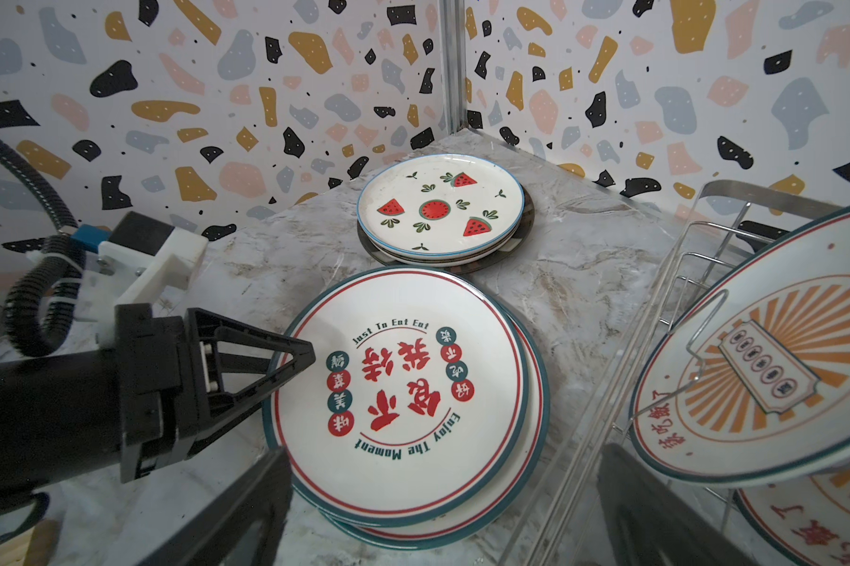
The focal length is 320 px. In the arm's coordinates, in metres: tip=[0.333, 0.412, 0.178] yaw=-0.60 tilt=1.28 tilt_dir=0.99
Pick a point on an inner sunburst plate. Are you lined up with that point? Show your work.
Inner sunburst plate: pixel (798, 394)
Spot straight below the gripper: (459, 545)
Gap right in the image ~ 0.159 m
Gap up in the image ~ 0.036 m
Image right, in the arm's axes = (cos(yaw), sin(yaw)) = (cos(-0.60), sin(-0.60)) = (0.825, -0.565)
Image up, in the arm's axes = (-sin(yaw), cos(yaw)) = (0.565, 0.825)
Move = gap right * image right + gap up * image up = 0.159 * (0.825, -0.565) + 0.036 * (0.565, 0.825) = (0.152, -0.060) m
Target = tip + move = (0.333, 0.412) + (0.152, -0.060) = (0.485, 0.352) m
Distance to move = sqrt(0.152**2 + (-0.060)**2) = 0.163 m
Lined up (within 0.02 m)? 0.163 >= 0.02, so no
